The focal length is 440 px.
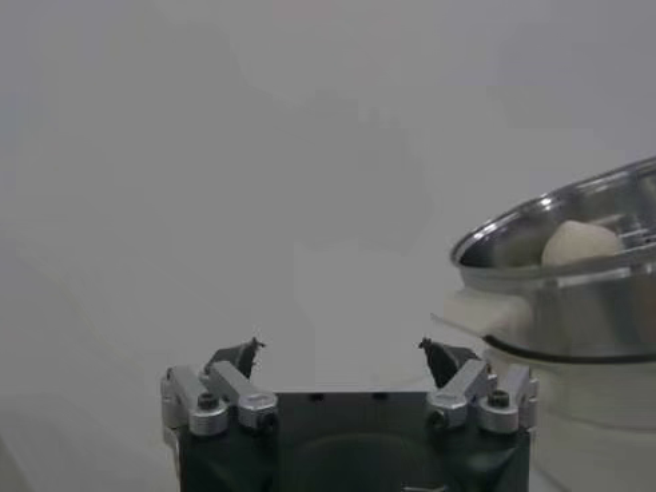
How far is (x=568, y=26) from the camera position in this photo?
65.4 cm

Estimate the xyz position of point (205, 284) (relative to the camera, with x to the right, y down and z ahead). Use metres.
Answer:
(-0.174, 0.054, 0.618)

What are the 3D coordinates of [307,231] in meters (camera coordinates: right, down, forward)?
(-0.029, -0.020, 0.635)

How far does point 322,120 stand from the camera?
620 mm

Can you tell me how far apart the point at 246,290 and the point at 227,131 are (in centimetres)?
22.4

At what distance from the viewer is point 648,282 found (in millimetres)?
258

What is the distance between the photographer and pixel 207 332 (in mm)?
628

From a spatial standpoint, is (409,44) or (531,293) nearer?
(531,293)

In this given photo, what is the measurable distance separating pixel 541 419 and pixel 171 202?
0.50m

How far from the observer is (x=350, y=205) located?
64.1 centimetres

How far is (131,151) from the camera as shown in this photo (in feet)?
1.90

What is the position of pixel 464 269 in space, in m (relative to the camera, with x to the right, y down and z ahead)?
(0.109, 0.019, 0.355)

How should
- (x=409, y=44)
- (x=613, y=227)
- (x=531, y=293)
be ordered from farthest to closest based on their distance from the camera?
(x=409, y=44), (x=613, y=227), (x=531, y=293)

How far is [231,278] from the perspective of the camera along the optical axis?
2.048ft

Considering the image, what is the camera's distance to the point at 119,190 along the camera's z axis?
58.1 centimetres

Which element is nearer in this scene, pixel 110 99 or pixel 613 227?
pixel 613 227

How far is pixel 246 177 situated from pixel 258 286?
0.513ft

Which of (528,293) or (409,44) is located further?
(409,44)

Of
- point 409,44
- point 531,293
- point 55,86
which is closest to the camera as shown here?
point 531,293

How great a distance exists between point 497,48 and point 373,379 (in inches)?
20.70

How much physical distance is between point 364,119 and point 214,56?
221mm

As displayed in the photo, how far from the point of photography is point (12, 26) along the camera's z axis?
0.53m

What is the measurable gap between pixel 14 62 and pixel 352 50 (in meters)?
0.44
